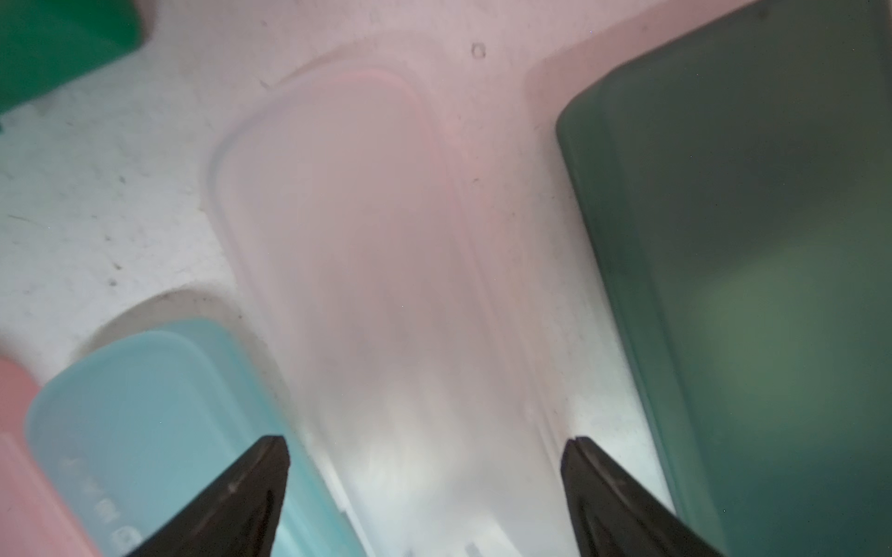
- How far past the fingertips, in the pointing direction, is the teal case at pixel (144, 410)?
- 0.5 inches
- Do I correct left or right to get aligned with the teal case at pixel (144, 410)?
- Left
